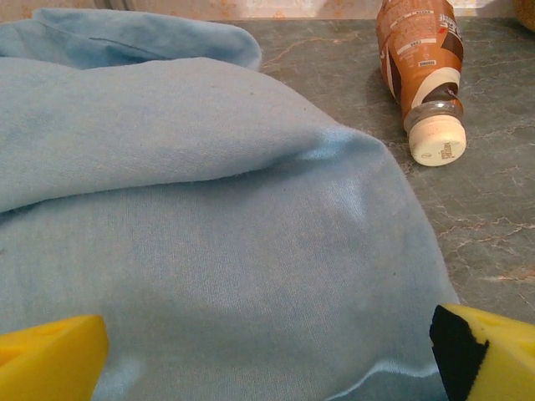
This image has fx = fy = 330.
> Checking: how far is the brown bottle at (422,75) from my camera right now?
The brown bottle at (422,75) sits about 224 millimetres away.
> Do I correct left or right to get aligned with the blue cloth at (209,209)?
The blue cloth at (209,209)? left.
> What vertical jog, in the tool frame, puts the fingertips in line with the brown bottle at (422,75)?
Target offset 52 millimetres up.
> Distance the end effector must still advance to come level with the blue cloth at (209,209)?
The blue cloth at (209,209): 21 millimetres.
> Tell me whether the hand should shift up or down, as the wrist camera sees it, to point at the blue cloth at (209,209).
I'd say up.
